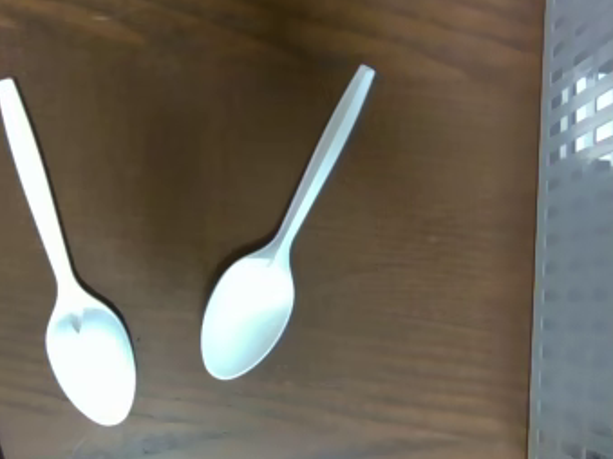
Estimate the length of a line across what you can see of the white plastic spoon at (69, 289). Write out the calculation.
Real span ≈ 17.1 cm
Opposite edges: (0, 82), (114, 423)
Span in pixels = √((114 - 0)² + (423 - 82)²) = 360 px
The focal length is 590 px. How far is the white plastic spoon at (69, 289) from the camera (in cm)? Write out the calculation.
Distance from the camera = focal length · real span / span in pixels = 590 · 17.1 / 360 = 28.0 cm
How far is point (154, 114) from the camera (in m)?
0.28
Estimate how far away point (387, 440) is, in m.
0.29
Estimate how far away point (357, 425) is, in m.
0.29
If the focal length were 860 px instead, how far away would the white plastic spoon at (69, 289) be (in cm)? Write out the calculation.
Distance from the camera = focal length · real span / span in pixels = 860 · 17.1 / 360 = 40.9 cm
